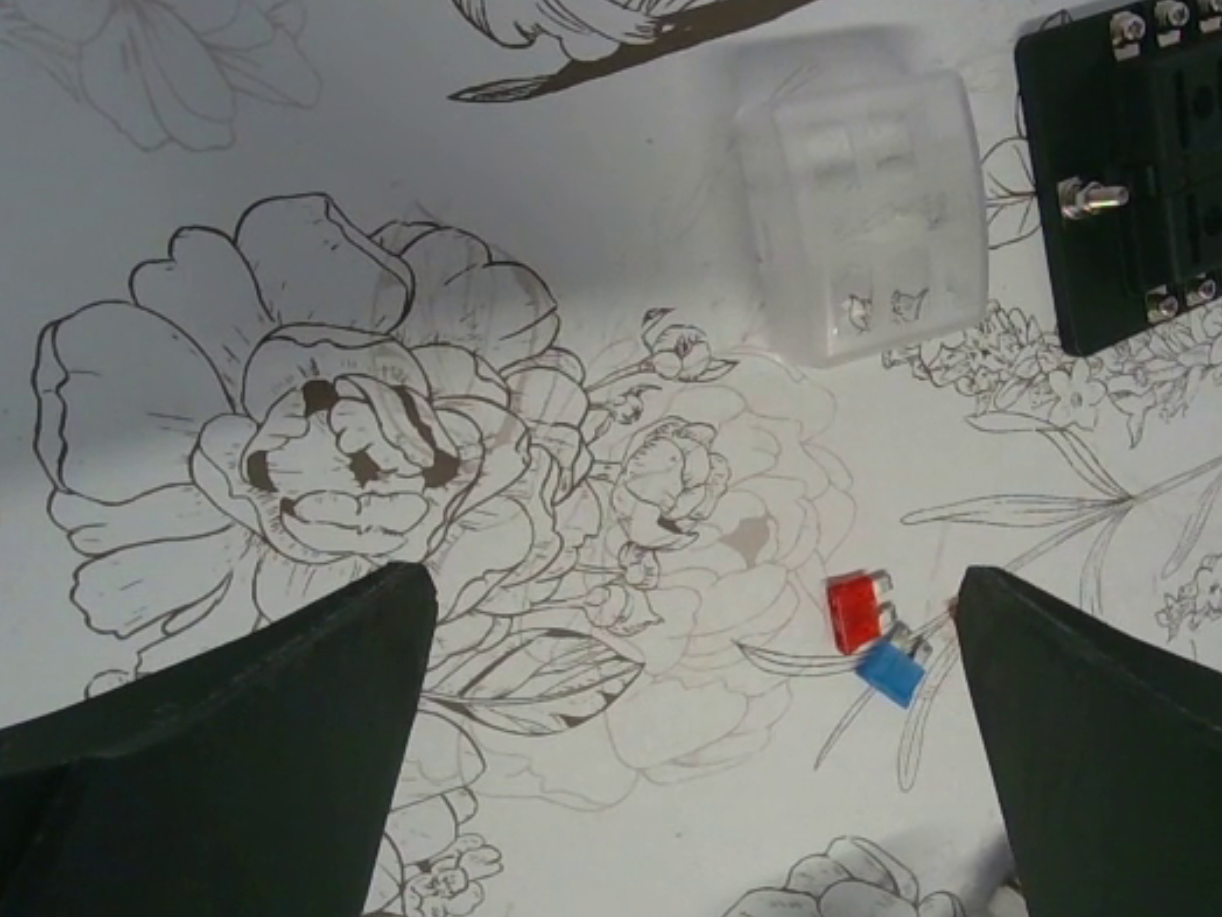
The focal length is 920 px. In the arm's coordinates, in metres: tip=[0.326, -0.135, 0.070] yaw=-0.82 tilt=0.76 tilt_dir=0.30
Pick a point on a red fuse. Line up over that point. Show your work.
Red fuse: pixel (857, 610)
Spot straight below the gripper: (564, 497)
Offset right in the image ≈ 0.077 m
Offset up in the image ≈ -0.038 m
Image right, in the arm's axes = (cos(yaw), sin(yaw)) = (cos(-0.82), sin(-0.82)) = (0.682, -0.731)
Image up, in the arm's axes = (-sin(yaw), cos(yaw)) = (0.731, 0.682)
Move = offset right × image right + offset up × image up = 0.077 × (0.682, -0.731) + (-0.038) × (0.731, 0.682) = (0.025, -0.082) m
New position = tip + move = (0.326, -0.135) + (0.025, -0.082) = (0.351, -0.217) m
Distance to move = √(0.025² + (-0.082)²) = 0.086 m
Lined up already (within 0.02 m)? 0.086 ≥ 0.02, so no
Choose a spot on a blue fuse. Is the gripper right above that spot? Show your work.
Blue fuse: pixel (894, 668)
Spot straight below the gripper: (564, 497)
Offset right in the image ≈ 0.090 m
Offset up in the image ≈ -0.057 m
Image right, in the arm's axes = (cos(yaw), sin(yaw)) = (cos(-0.82), sin(-0.82)) = (0.682, -0.731)
Image up, in the arm's axes = (-sin(yaw), cos(yaw)) = (0.731, 0.682)
Move = offset right × image right + offset up × image up = 0.090 × (0.682, -0.731) + (-0.057) × (0.731, 0.682) = (0.020, -0.105) m
New position = tip + move = (0.326, -0.135) + (0.020, -0.105) = (0.346, -0.240) m
Distance to move = √(0.020² + (-0.105)²) = 0.107 m
Lined up (within 0.02 m)? 0.107 ≥ 0.02, so no
